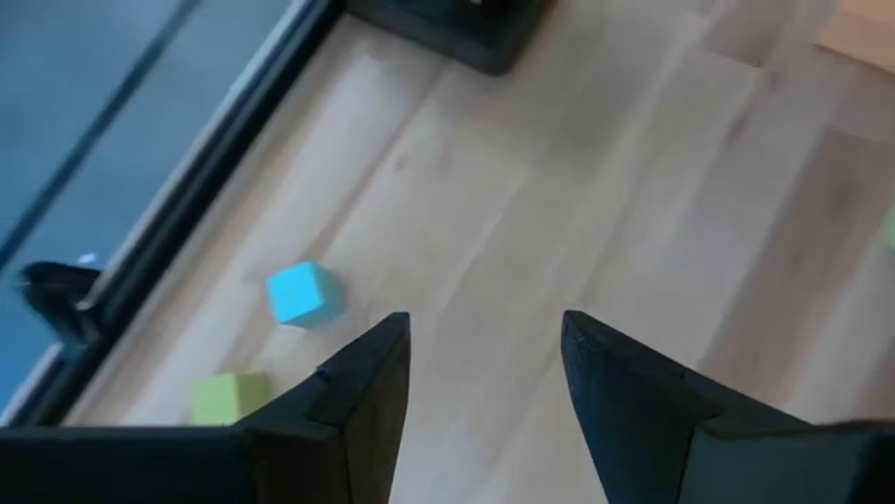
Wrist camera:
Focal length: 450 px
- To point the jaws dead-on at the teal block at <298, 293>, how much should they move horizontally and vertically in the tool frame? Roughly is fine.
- 4 inches left; 2 inches down
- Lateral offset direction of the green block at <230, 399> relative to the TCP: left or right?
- Left
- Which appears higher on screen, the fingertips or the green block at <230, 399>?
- The fingertips
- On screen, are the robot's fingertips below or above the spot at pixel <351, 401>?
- Above
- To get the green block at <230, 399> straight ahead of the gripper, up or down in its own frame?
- Down
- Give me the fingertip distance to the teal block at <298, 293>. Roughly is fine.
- 7 inches
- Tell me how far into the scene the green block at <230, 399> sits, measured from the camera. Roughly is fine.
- 10 inches
